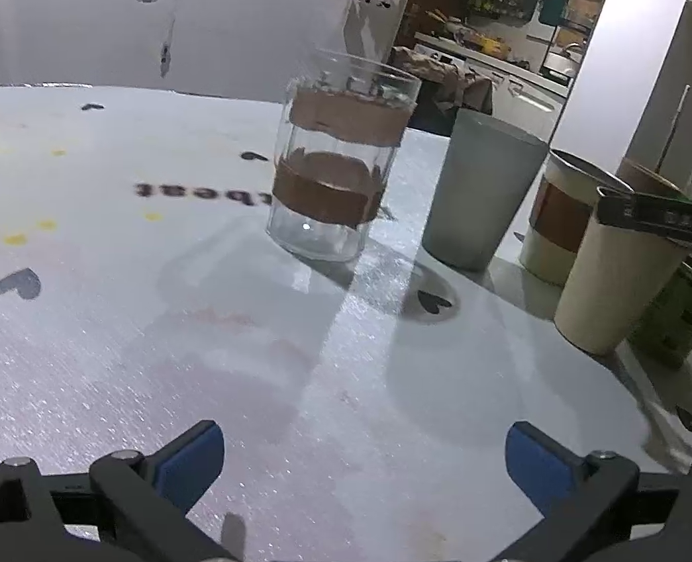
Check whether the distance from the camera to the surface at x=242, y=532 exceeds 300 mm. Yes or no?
no
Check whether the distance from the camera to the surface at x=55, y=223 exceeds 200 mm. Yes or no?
yes
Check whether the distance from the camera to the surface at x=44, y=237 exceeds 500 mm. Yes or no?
no
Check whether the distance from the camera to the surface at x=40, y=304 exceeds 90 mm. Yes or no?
yes
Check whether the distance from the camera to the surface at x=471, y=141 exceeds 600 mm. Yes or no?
no
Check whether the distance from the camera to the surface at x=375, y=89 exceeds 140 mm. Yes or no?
yes
